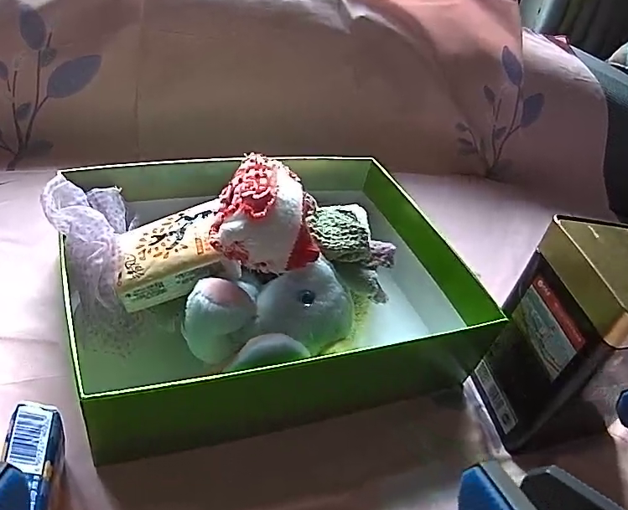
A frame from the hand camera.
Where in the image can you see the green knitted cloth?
(339, 234)
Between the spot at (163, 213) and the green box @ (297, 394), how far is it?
7.5 in
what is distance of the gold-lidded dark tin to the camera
10.9 in
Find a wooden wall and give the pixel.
wooden wall not visible
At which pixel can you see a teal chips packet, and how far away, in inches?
no teal chips packet in view
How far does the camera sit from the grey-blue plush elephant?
11.3 in
